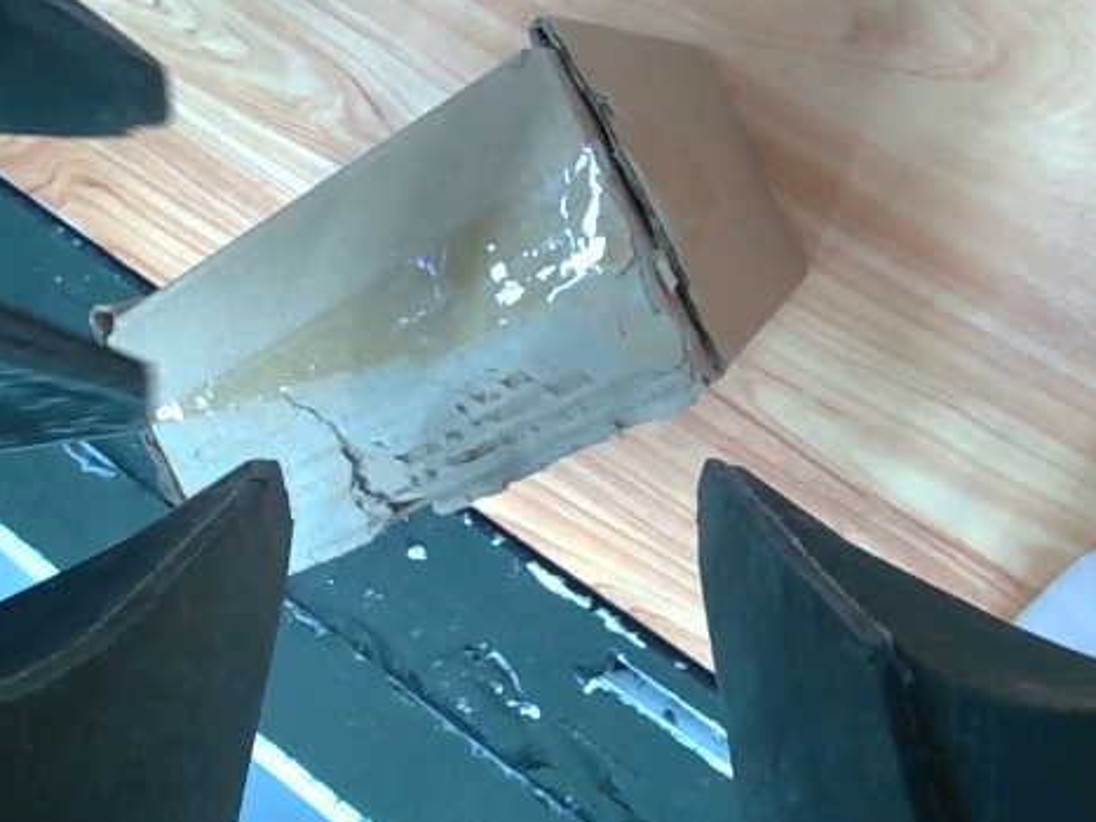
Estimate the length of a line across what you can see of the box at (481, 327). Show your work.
Physical span ≈ 5.8 cm
Edges: (367, 155), (566, 455)
Span in pixels = sqrt((566 - 367)^2 + (455 - 155)^2) = 360 px
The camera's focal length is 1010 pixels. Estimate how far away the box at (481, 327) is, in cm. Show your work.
Depth = focal length * physical span / span in pixels = 1010 * 5.8 / 360 = 16.3 cm
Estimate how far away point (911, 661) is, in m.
0.075
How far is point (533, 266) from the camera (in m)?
0.153
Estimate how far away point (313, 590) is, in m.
0.321
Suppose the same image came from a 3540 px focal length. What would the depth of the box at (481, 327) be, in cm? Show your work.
Depth = focal length * physical span / span in pixels = 3540 * 5.8 / 360 = 57.0 cm
